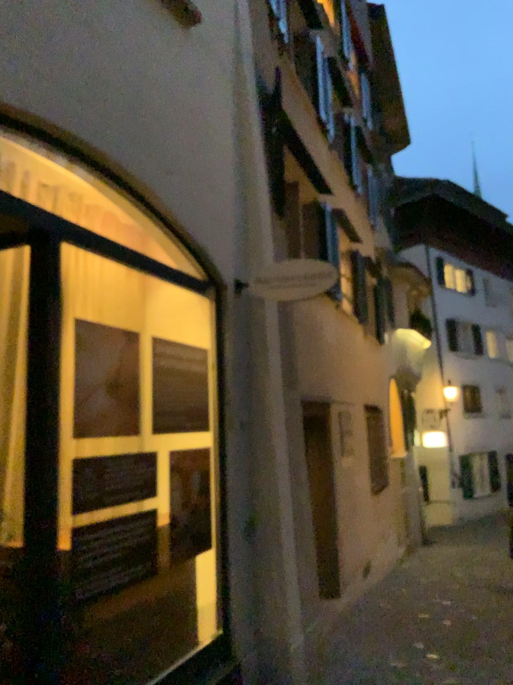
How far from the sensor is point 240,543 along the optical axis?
3754 millimetres

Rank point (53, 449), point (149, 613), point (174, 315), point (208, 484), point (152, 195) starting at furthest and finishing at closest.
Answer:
point (174, 315) > point (208, 484) > point (152, 195) > point (149, 613) > point (53, 449)

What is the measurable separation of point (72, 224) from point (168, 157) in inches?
37.5

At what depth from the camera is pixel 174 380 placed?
326cm

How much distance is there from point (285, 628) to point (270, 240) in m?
2.73

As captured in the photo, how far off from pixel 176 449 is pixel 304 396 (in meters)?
1.67

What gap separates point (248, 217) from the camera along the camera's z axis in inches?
166

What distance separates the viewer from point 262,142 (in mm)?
4613

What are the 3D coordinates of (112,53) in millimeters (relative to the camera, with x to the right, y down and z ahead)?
(-706, -1386, 2836)

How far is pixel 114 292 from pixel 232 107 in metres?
1.67

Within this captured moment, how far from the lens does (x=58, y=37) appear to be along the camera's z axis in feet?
8.14

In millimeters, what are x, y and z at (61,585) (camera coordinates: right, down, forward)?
(-758, 980, 2250)

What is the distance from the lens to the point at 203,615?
3367 millimetres

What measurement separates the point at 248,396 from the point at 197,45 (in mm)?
2353

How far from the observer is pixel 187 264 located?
11.3 ft

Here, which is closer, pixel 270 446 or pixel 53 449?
pixel 53 449

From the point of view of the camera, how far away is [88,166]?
267 cm

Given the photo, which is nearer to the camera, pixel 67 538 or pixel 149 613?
pixel 67 538

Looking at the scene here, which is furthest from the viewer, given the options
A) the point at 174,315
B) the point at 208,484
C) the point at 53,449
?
the point at 174,315

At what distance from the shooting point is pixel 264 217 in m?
4.33

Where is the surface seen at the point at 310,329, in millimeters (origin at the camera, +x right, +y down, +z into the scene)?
(457, -50, 4820)

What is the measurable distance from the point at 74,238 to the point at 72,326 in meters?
0.40

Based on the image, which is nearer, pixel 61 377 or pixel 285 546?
pixel 61 377
